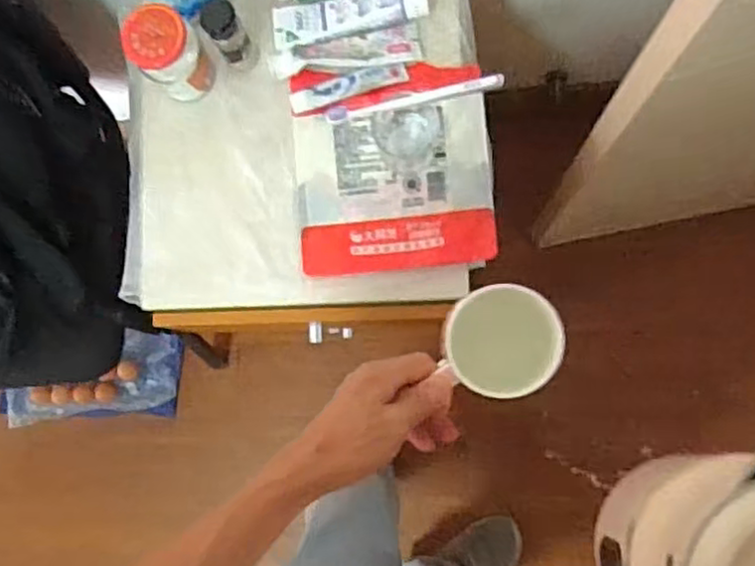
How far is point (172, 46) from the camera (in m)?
0.773
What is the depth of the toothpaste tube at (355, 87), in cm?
82.5
